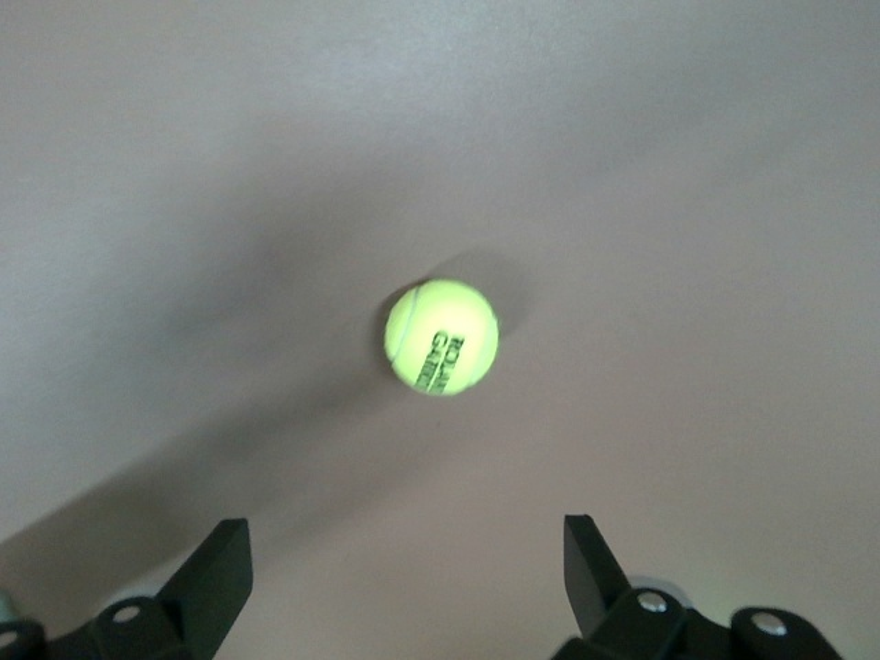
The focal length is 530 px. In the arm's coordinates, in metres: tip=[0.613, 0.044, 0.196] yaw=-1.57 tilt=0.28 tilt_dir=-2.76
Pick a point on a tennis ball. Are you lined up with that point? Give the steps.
Tennis ball: at (442, 330)
Where the gripper would land: (392, 334)
Error right in the picture ≈ 0.027 m
Error up in the picture ≈ 0.007 m
Picture right, in the arm's axes = (cos(yaw), sin(yaw)) = (cos(-1.57), sin(-1.57)) = (0.001, -1.000)
Picture up, in the arm's axes = (-sin(yaw), cos(yaw)) = (1.000, 0.001)
Move = error right · picture right + error up · picture up = 0.027 · (0.001, -1.000) + 0.007 · (1.000, 0.001) = (0.007, -0.027) m
New position = tip + move = (0.613, 0.044) + (0.007, -0.027) = (0.620, 0.017) m
Distance to move = √(0.007² + (-0.027)²) = 0.028 m
Lined up (within 0.02 m)? 0.028 ≥ 0.02, so no
